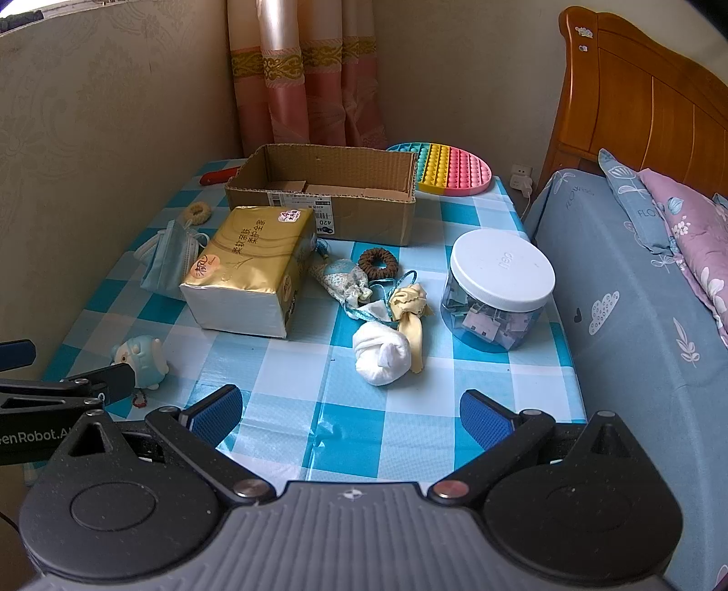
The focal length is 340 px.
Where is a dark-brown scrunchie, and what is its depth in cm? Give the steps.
Pixel: (378, 264)
Endpoints: (358, 266), (398, 261)
Apparent size = sqrt((398 - 358)^2 + (266 - 261)^2) = 40 px
Real size ≈ 4.3 cm
Depth = focal length * real size / apparent size = 340 * 4.3 / 40 = 36.5 cm
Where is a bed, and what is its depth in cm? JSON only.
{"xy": [637, 318], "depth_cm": 51.0}
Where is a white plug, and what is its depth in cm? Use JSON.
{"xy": [521, 177], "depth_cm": 114.6}
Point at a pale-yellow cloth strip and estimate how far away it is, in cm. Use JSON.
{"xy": [412, 314], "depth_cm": 30.0}
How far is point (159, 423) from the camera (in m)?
0.077
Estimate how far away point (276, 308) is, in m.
0.277
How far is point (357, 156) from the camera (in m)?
0.445
